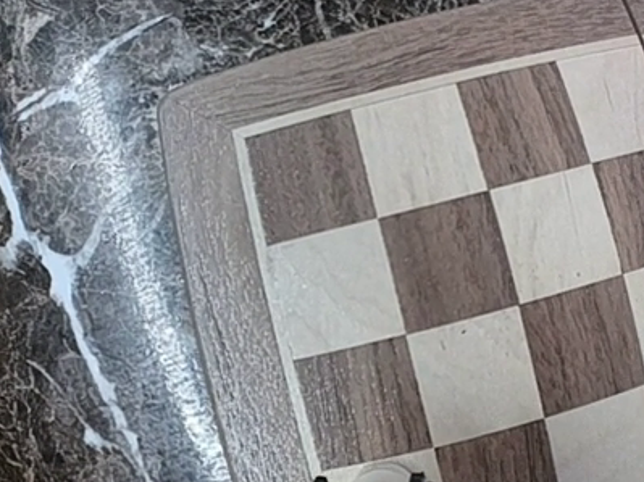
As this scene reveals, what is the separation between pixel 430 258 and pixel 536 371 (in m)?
0.040

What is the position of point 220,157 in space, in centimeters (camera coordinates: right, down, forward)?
(-2.8, -2.3, 15.0)

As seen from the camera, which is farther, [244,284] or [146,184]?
[146,184]

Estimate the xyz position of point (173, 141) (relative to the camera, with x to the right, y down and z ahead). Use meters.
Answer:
(-0.043, -0.028, 0.153)

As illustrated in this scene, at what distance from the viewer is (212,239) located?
148mm

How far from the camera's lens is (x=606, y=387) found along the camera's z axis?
0.418 ft

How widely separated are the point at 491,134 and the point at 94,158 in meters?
0.133

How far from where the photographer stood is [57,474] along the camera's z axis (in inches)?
6.84

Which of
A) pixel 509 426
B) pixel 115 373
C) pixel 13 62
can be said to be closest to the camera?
pixel 509 426

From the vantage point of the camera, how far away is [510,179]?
0.137 m

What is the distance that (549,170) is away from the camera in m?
0.136

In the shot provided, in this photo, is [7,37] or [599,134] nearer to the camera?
[599,134]

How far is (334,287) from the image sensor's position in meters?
0.141

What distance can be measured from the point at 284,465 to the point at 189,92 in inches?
4.21

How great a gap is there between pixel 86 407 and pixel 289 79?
0.128 meters

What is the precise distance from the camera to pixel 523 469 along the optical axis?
129mm

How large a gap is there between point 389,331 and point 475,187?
4.3 cm

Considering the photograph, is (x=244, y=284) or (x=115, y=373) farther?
(x=115, y=373)

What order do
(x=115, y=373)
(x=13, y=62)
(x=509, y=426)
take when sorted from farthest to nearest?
(x=13, y=62)
(x=115, y=373)
(x=509, y=426)

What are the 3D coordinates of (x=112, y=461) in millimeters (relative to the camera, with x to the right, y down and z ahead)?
(-73, 76, 171)

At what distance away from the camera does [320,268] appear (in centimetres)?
14.2

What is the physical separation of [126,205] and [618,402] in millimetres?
162

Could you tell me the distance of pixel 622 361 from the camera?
12.7cm
